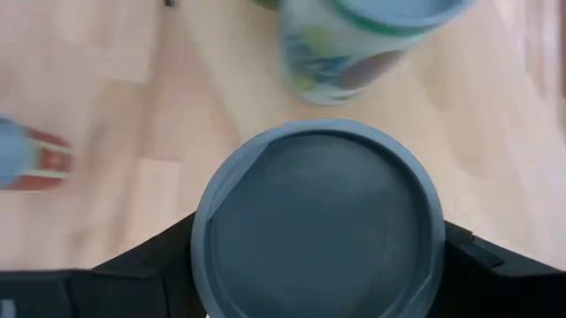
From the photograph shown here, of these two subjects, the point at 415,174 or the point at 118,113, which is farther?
the point at 118,113

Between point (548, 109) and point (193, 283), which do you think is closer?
point (193, 283)

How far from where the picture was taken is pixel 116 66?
0.300 meters

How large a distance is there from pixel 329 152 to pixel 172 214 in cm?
24.9

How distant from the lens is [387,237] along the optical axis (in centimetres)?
8.0

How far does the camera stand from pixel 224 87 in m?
0.315

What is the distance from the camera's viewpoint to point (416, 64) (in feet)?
1.182

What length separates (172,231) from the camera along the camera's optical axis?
2.99 inches

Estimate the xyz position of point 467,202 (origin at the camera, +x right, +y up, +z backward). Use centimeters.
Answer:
(22.7, -5.0, -34.4)

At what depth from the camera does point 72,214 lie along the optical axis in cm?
27.4

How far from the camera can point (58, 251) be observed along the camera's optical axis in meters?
0.268

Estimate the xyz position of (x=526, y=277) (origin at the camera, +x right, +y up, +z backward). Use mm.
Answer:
(46, -22, -53)

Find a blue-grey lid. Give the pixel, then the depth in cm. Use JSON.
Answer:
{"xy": [319, 220], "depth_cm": 7.9}

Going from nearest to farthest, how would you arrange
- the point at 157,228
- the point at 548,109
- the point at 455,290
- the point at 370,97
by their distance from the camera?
the point at 455,290 → the point at 157,228 → the point at 370,97 → the point at 548,109

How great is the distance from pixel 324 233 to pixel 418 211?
0.027 meters

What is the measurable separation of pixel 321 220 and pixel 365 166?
0.019 meters

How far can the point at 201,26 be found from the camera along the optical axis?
32.0 cm

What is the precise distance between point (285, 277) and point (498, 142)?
404 millimetres
